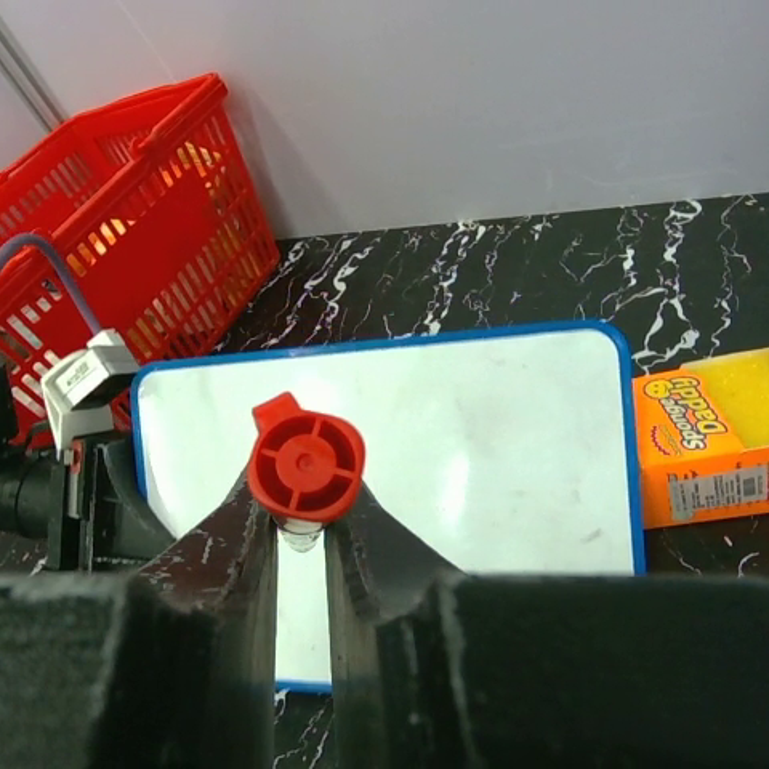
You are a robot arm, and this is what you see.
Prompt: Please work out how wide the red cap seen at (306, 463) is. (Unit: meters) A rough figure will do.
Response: 0.02

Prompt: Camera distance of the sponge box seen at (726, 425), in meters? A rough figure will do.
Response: 0.35

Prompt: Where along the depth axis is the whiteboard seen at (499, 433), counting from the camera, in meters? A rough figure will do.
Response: 0.34

